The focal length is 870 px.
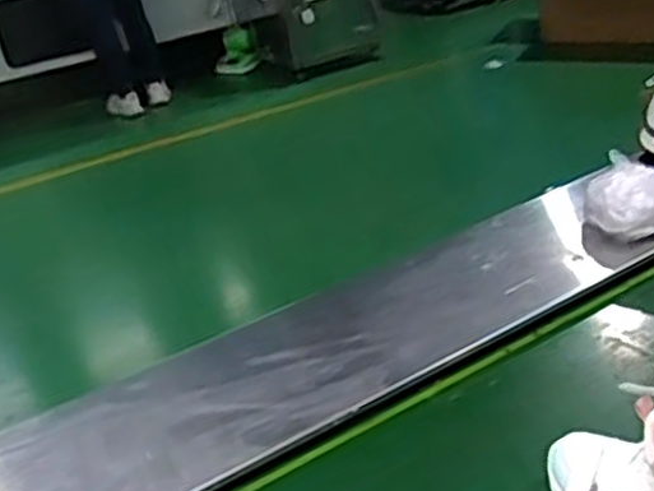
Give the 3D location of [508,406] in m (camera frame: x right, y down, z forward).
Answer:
(0.200, 0.178, 0.936)

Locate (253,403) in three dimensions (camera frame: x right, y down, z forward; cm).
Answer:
(-8.3, 18.1, 99.1)

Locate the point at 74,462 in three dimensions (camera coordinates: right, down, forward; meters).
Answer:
(-0.256, 0.223, 0.900)

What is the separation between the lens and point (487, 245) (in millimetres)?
1287

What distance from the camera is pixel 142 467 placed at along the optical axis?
0.895 m

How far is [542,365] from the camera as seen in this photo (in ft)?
3.327

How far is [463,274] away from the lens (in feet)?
3.981

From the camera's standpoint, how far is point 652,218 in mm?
1211

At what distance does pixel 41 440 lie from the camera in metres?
0.935

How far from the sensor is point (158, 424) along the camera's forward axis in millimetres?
953

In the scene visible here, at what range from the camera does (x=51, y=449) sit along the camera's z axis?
36.06 inches

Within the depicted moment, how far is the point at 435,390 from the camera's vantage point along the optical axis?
1010 millimetres
